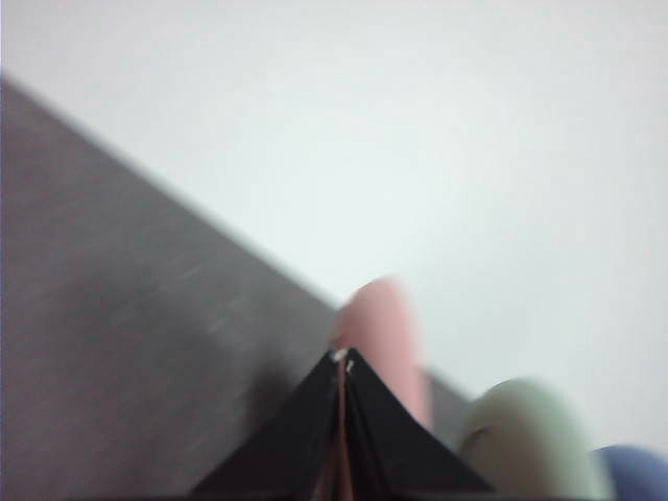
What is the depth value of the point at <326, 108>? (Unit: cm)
67.1 cm

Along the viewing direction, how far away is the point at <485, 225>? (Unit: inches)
29.9 in

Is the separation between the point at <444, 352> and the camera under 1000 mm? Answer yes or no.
yes

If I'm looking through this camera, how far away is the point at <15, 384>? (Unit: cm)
28.6 cm

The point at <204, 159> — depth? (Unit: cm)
68.6 cm

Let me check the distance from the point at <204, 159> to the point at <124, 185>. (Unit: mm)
112 mm

